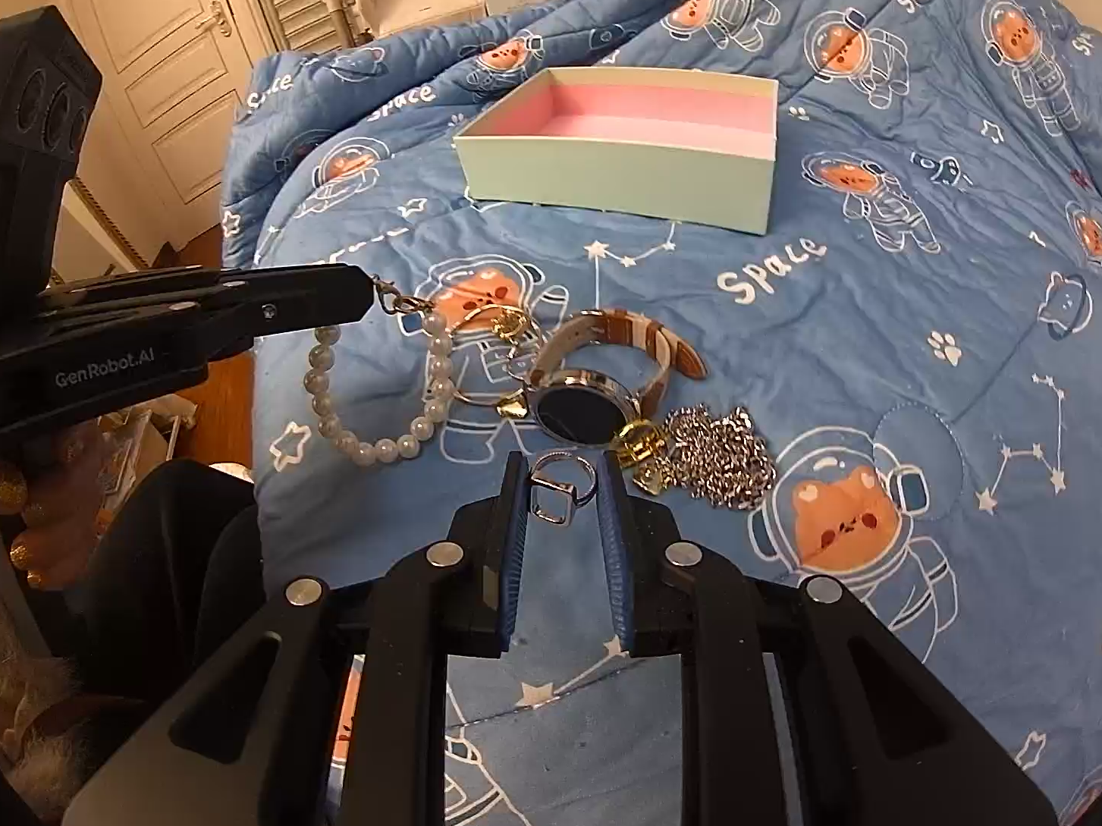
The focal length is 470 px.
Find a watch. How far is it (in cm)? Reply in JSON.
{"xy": [583, 406], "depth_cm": 17.1}
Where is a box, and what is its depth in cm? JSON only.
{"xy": [701, 157], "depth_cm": 22.3}
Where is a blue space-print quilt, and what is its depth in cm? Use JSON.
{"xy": [941, 335], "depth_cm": 18.0}
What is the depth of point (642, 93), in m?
0.346
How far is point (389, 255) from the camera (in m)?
0.278
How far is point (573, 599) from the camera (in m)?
0.138
